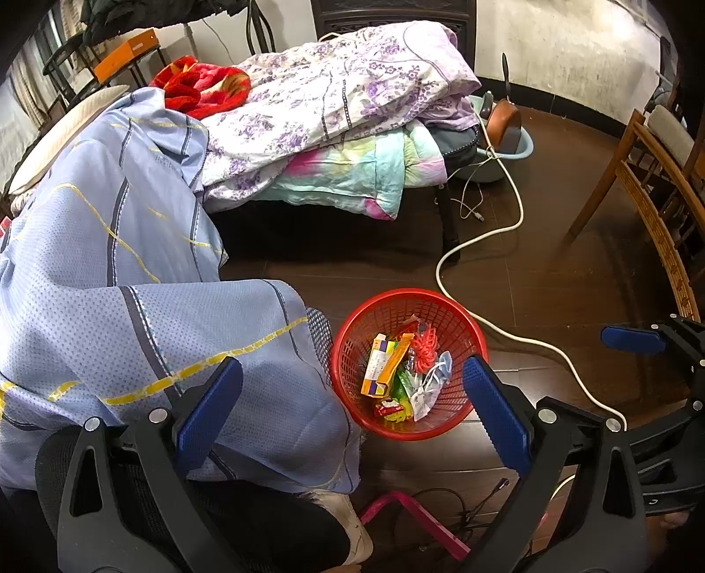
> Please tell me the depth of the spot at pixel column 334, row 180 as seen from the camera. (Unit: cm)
38.9 cm
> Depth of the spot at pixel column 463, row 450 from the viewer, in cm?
41.5 cm
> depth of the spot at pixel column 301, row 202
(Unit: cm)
43.3 cm
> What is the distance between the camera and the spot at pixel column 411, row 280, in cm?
59.8 cm
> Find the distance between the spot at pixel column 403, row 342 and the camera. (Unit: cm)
42.0 cm
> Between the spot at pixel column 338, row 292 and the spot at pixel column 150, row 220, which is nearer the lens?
The spot at pixel column 150, row 220
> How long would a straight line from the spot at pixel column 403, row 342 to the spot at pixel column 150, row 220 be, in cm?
39.2 cm
